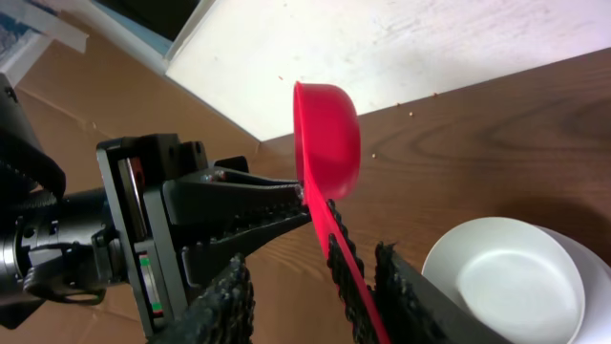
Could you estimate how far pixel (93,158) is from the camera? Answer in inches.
Depth: 30.5 inches.
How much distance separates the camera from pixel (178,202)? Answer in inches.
Roughly 5.5 inches from the viewpoint.
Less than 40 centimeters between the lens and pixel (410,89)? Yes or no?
No.
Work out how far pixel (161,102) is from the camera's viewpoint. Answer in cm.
Roughly 87.2 centimeters from the viewpoint.
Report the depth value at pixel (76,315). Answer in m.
Estimated at 0.734 meters.
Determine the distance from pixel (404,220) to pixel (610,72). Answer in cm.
They're about 28.9 centimeters apart.
